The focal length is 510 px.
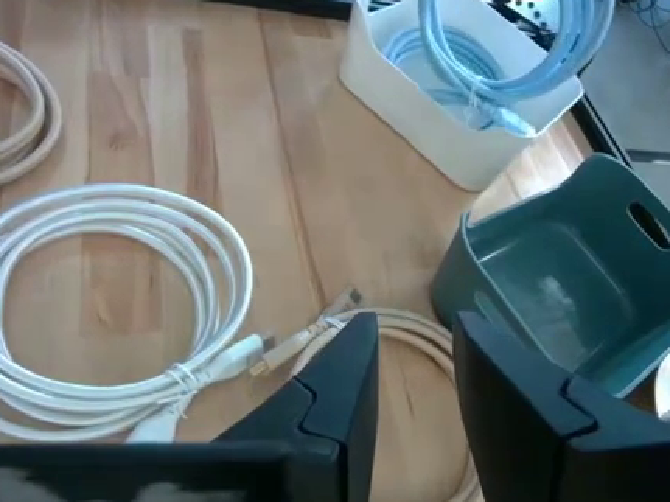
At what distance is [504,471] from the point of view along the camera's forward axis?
3.19 inches

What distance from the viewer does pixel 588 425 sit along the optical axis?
0.199 feet

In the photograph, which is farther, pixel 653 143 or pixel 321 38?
pixel 653 143

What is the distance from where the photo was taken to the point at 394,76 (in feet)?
1.349

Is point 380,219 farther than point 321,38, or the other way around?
point 321,38

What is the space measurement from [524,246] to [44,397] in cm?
35.2

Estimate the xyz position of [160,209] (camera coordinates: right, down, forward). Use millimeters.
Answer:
(-113, -28, 343)

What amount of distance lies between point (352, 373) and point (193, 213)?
29.8 cm

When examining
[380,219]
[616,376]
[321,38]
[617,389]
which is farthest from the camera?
[321,38]

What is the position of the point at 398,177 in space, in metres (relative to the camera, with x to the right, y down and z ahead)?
(0.055, -0.062, 0.428)

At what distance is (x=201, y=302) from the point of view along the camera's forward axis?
1.056 feet

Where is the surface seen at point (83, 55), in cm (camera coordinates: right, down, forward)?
(-19.2, -15.0, 40.5)

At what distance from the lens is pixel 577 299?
0.407m

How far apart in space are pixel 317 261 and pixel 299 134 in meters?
0.122

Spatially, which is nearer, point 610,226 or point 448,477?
point 448,477

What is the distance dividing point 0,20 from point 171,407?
0.329 meters

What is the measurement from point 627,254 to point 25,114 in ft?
1.547

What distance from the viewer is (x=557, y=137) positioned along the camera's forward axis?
532 millimetres

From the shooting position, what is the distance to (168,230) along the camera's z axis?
34.0cm

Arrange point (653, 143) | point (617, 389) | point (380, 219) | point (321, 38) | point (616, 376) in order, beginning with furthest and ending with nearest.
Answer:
point (653, 143), point (321, 38), point (380, 219), point (616, 376), point (617, 389)

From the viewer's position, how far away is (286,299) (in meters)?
0.339

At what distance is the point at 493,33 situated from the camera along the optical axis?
0.456 m

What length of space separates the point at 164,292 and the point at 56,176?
0.355 feet
